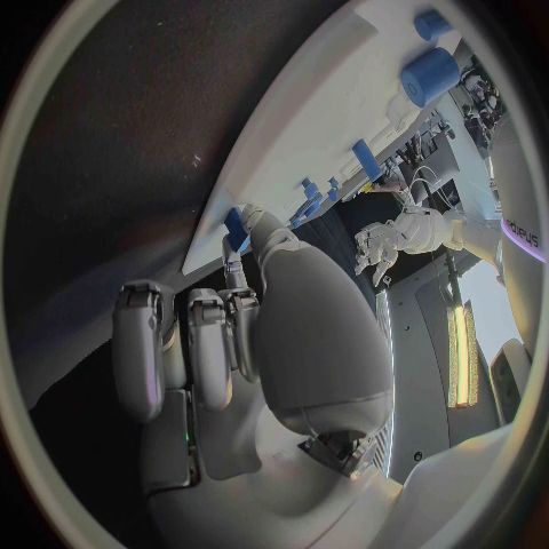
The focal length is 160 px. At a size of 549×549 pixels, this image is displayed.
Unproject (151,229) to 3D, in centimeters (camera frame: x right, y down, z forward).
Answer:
(-7.6, -2.3, 8.1)

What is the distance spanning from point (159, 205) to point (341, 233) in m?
2.52

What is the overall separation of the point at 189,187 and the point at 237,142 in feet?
0.12

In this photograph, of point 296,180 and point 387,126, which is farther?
point 387,126

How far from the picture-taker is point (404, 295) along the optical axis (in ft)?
6.51

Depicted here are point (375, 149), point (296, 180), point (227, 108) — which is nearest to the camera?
point (227, 108)

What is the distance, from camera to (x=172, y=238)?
4.13 inches

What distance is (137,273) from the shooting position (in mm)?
101

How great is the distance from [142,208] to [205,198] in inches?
1.74

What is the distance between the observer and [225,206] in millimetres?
113

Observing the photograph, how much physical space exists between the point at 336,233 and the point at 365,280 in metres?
0.91

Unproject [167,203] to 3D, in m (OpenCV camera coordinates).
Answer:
(-0.061, -0.033, 0.076)

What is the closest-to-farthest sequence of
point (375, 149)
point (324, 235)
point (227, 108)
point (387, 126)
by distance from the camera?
point (227, 108)
point (387, 126)
point (375, 149)
point (324, 235)

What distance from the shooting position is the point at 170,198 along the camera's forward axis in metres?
0.07

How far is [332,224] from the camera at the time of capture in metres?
2.03

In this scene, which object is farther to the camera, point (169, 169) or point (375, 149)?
point (375, 149)

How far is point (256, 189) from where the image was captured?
94mm

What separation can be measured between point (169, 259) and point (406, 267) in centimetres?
337.4

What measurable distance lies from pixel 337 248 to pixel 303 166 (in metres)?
1.89

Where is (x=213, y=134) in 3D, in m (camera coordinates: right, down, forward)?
(-0.028, -0.055, 0.062)

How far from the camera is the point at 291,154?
84mm

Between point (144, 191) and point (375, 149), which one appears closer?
point (144, 191)

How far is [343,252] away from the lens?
193.9cm
